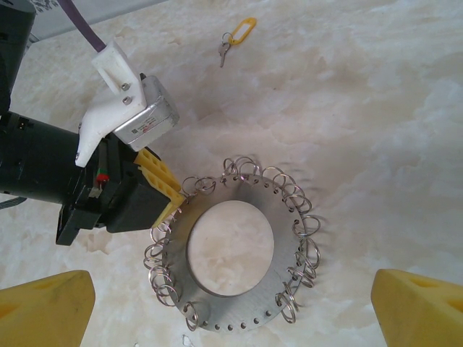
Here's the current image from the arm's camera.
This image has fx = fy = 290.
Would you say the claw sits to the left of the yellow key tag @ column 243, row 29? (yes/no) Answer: Yes.
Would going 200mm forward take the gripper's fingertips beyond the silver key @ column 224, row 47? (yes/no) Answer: No.
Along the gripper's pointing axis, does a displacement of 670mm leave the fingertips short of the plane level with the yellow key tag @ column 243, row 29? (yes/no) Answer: No.
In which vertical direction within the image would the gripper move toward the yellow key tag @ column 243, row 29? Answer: up
